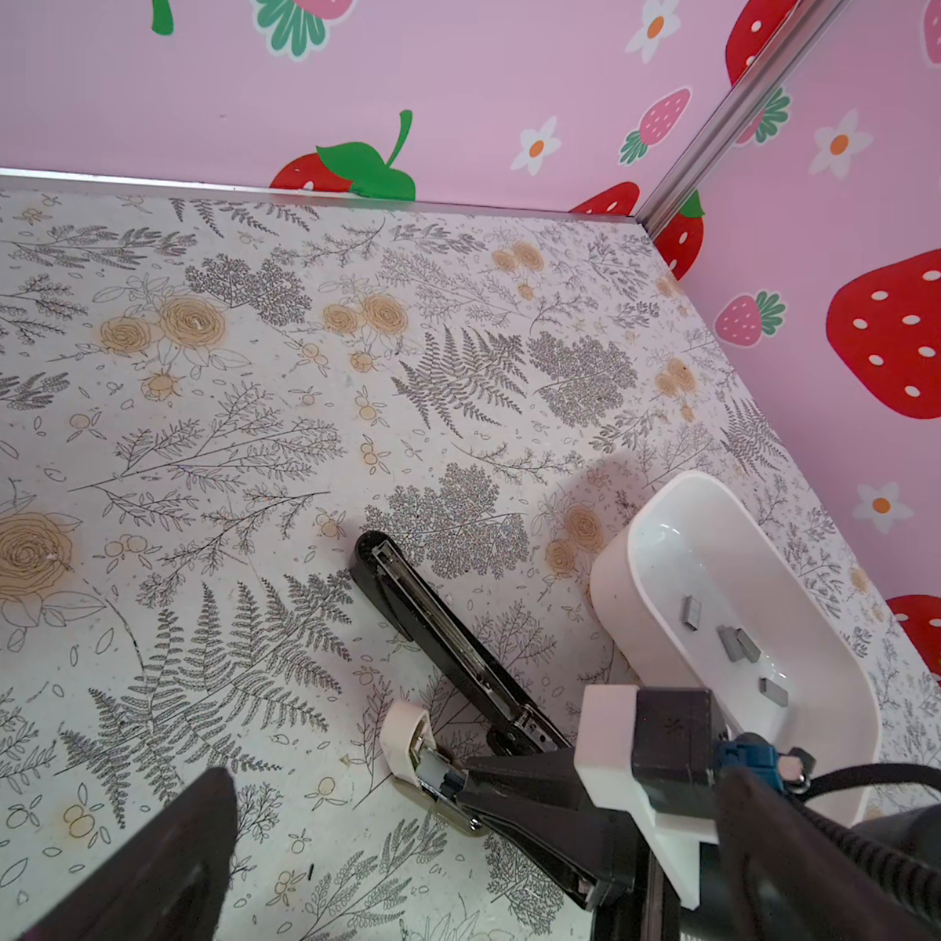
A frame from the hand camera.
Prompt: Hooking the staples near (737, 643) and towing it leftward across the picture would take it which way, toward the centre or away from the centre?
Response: toward the centre

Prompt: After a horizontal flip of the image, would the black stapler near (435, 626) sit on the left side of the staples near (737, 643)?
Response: no

